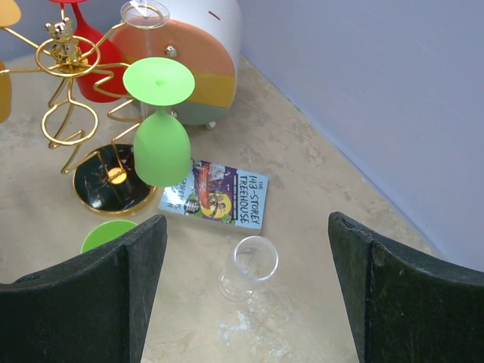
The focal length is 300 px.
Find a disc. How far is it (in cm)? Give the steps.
Location: (159, 81)
Edge pixels: (123, 81), (194, 81)
Apparent span = 194 − 123 = 71 px
Physical span ≈ 7.5 cm
Distance = focal length × physical span ÷ apparent span = 300 × 7.5 ÷ 71 = 31.7 cm
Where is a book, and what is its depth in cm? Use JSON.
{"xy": [221, 194], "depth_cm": 59.2}
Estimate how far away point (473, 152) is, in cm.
51.9
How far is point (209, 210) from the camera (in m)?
0.569
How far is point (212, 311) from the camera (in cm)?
50.9
